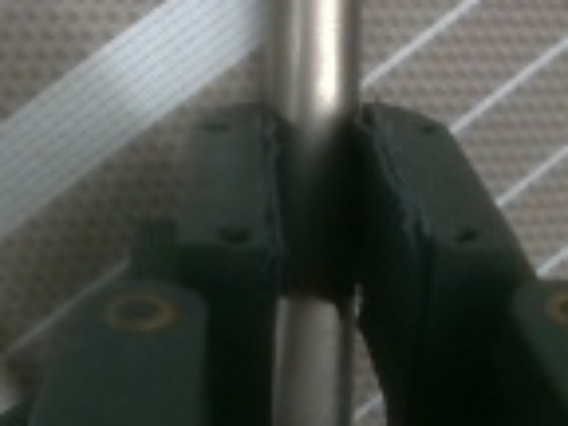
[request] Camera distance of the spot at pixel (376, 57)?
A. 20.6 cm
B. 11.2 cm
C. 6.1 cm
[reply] B. 11.2 cm
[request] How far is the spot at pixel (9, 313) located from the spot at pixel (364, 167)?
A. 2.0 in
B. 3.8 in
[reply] A. 2.0 in
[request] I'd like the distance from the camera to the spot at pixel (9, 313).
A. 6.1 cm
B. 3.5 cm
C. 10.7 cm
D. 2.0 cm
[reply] C. 10.7 cm
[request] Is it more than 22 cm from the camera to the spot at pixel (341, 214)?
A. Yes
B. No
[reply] B. No
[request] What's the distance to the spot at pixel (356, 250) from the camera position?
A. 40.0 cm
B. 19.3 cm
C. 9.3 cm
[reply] C. 9.3 cm
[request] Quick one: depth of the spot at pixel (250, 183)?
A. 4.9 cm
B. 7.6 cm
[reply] B. 7.6 cm
